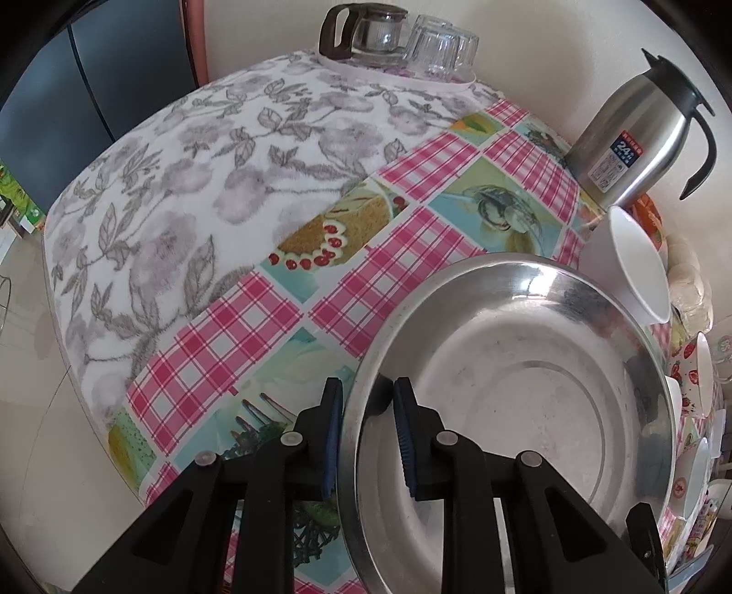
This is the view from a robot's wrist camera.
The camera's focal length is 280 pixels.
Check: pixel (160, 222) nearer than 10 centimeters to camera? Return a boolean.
false

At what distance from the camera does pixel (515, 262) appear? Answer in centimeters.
Depth: 14.7 centimeters.

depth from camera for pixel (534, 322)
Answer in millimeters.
Estimated at 160 millimeters.

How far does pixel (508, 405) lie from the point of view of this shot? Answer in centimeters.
Roughly 13.8 centimeters from the viewpoint.

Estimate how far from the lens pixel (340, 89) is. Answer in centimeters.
Approximately 26.8 centimeters.

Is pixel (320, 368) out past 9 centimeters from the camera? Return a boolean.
true

